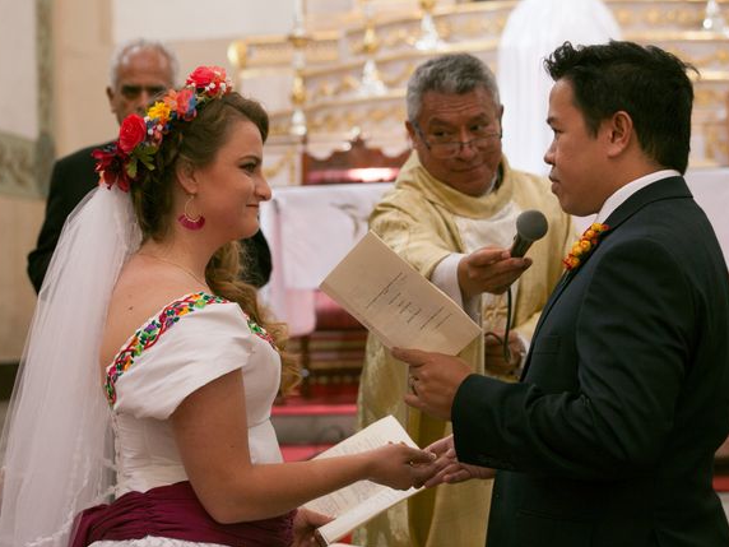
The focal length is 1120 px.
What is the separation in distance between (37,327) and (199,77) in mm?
654

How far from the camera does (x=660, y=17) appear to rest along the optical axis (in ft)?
35.5

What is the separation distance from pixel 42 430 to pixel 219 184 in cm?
65

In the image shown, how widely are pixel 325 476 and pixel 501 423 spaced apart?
0.38 meters

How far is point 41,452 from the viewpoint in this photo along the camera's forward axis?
7.91 feet

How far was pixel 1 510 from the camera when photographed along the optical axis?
244 cm

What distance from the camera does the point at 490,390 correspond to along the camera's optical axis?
82.8 inches

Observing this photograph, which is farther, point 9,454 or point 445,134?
point 445,134

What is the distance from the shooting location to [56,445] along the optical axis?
2.41 m

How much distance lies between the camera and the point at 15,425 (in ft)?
8.07

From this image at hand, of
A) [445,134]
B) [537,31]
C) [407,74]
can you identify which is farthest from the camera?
[407,74]

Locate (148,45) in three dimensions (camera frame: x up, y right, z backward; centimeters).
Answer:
(89, -84, -436)

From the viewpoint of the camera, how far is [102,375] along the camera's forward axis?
2283 mm

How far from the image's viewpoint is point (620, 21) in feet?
35.5

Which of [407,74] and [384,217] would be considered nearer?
[384,217]

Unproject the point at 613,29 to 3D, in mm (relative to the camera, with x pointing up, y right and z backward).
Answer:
(1923, 1968, -8848)

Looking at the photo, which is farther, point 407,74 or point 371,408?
point 407,74

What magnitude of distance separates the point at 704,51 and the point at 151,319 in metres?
9.34

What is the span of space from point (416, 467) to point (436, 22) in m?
9.21

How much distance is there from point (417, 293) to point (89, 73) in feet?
34.4

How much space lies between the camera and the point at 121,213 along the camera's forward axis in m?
2.46

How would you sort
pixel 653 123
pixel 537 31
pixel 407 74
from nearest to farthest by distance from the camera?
pixel 653 123
pixel 537 31
pixel 407 74

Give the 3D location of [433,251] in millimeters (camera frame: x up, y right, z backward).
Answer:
(62, 198, -3190)
